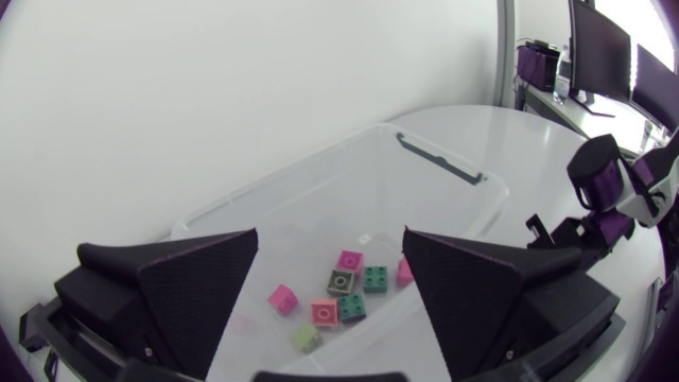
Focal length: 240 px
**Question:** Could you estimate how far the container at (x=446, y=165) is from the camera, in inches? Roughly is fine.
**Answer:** 10 inches

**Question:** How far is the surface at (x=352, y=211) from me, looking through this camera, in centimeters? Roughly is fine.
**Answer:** 32 centimeters

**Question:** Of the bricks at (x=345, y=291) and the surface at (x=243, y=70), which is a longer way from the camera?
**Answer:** the surface at (x=243, y=70)

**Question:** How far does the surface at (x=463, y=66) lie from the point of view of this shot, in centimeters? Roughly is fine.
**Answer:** 87 centimeters

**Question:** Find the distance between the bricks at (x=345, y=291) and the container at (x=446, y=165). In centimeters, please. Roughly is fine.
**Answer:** 19 centimeters

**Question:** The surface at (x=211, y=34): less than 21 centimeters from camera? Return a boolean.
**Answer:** false

